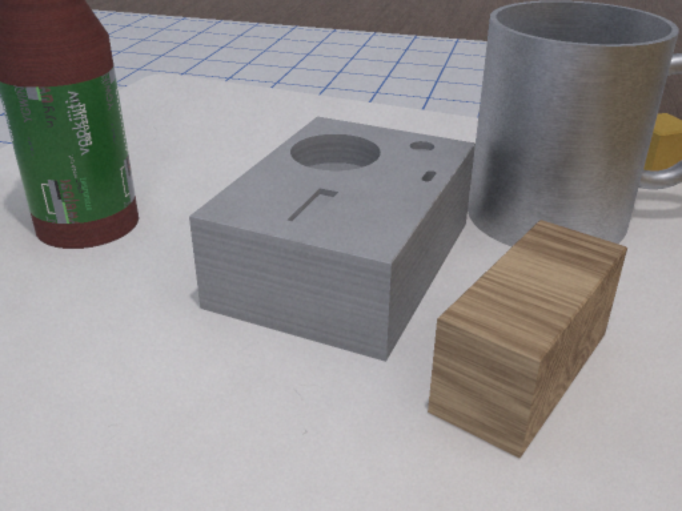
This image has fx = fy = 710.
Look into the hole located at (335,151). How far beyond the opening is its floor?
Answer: 1.6 cm
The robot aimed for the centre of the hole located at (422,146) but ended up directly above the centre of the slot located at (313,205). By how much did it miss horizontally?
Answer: 8.3 cm
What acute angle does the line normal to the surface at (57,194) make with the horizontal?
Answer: 0°
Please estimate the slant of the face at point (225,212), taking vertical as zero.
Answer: 90°
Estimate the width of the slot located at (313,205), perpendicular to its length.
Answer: 0.9 cm
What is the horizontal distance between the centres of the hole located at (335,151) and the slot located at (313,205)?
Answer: 5.8 cm
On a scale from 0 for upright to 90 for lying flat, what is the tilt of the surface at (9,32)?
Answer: 27°
